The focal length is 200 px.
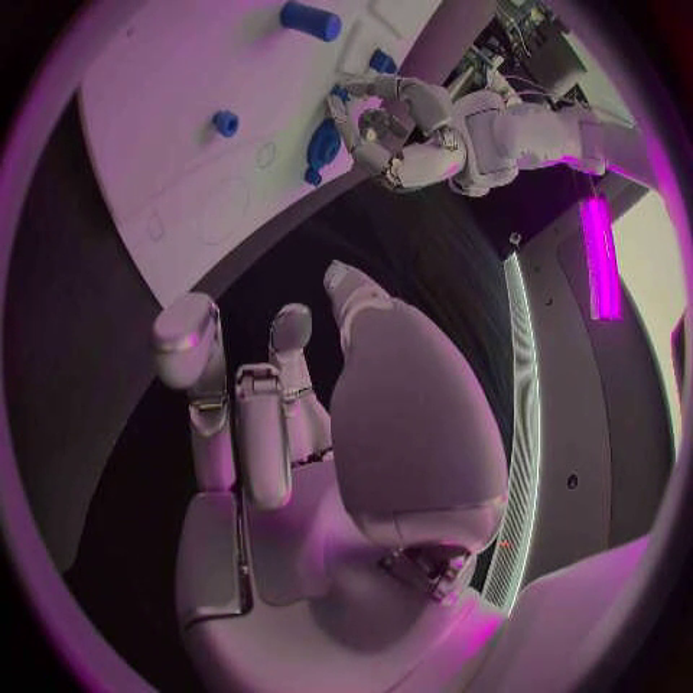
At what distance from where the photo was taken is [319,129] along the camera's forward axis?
17.7cm

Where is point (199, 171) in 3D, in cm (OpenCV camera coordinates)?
(-10.6, -10.5, 10.0)

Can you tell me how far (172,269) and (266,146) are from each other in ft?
0.419

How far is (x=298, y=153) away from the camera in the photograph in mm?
187

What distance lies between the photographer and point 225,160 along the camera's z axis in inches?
4.54

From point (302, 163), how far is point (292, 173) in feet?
0.060

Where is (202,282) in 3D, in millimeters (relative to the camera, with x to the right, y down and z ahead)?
(-170, -63, 199)

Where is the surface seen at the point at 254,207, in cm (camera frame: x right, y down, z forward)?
(-10.1, -13.0, 19.3)

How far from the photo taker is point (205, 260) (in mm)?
173

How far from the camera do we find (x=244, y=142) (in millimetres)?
117

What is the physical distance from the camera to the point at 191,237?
13.5 centimetres

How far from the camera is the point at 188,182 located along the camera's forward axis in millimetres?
97

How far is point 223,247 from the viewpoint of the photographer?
18.7cm

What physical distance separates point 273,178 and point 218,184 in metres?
0.079

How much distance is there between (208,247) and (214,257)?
0.019 metres

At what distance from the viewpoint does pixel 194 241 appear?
5.58 inches
